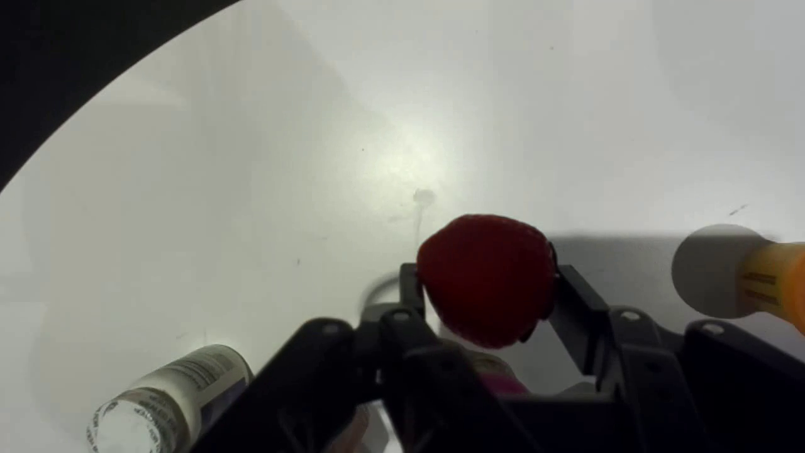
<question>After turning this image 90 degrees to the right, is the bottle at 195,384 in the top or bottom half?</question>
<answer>Top</answer>
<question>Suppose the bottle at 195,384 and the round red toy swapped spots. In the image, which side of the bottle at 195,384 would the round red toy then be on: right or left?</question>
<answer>Left</answer>
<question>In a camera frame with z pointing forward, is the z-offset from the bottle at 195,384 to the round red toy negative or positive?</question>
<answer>Negative</answer>
